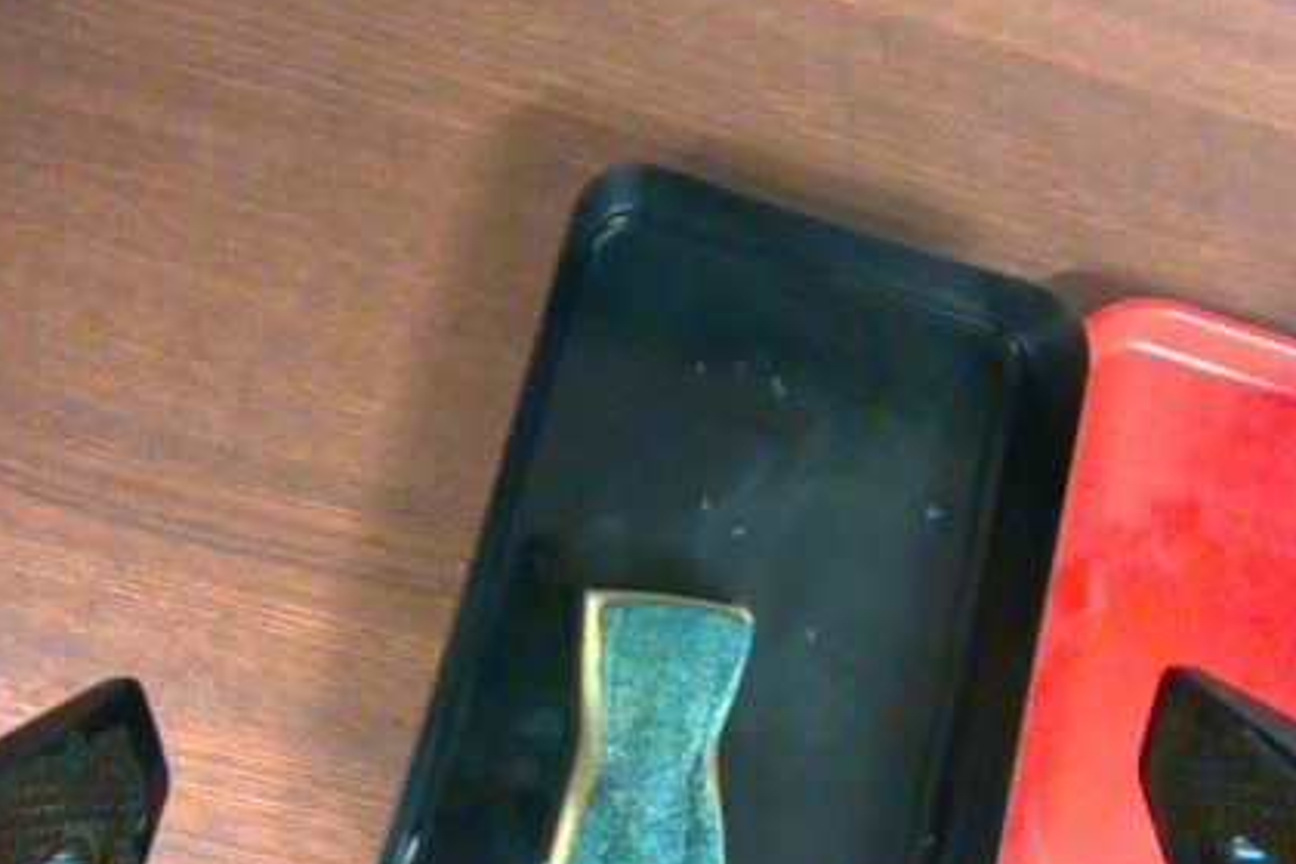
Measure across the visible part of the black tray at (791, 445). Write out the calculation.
True size: about 18.9 cm
Edge pixels: (483, 538), (1024, 700)
Size in the image = sqrt((1024 - 483)^2 + (700 - 538)^2) = 565 px
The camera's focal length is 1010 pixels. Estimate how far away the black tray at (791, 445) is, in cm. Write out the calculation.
Depth = focal length * true size / size in the image = 1010 * 18.9 / 565 = 33.8 cm
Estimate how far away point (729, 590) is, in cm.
35.5
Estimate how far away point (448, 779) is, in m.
0.330
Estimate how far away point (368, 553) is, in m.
0.343
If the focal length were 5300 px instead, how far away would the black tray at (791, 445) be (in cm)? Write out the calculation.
Depth = focal length * true size / size in the image = 5300 * 18.9 / 565 = 177.3 cm
